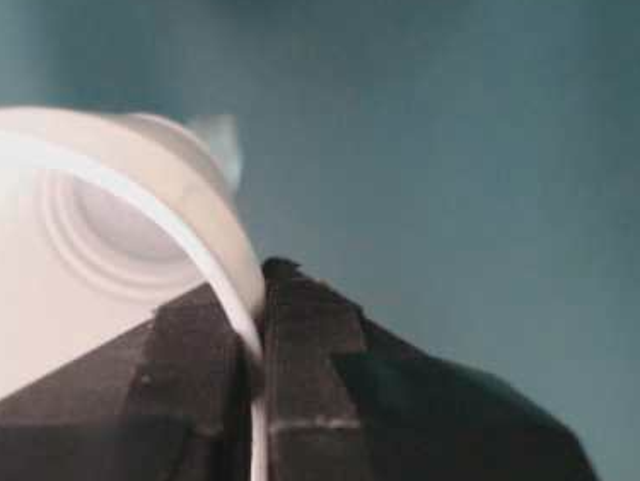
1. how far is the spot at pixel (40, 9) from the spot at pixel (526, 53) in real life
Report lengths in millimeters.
123 mm
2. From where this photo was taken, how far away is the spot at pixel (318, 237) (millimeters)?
286 mm
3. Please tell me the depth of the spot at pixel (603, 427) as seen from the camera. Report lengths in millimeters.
297 mm
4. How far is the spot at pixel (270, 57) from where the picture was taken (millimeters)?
273 mm
